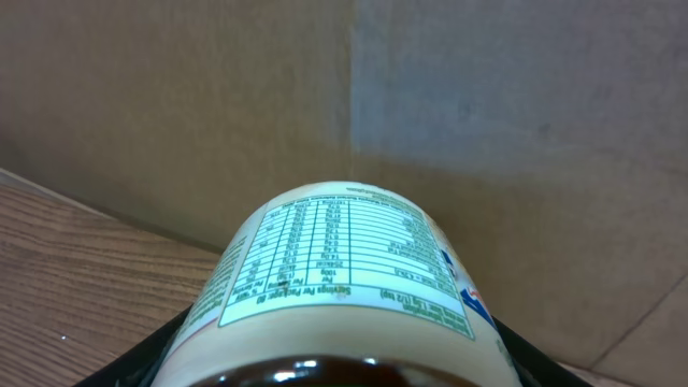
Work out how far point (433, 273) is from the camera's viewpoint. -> 7.4 cm
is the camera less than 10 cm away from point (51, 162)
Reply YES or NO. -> NO
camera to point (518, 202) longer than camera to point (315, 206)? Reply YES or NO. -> YES
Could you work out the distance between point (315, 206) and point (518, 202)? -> 10.0 cm
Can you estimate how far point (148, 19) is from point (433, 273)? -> 16.7 cm
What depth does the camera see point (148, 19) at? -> 15.8 cm
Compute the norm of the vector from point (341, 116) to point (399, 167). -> 3.5 cm
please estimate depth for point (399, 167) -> 15.9 cm
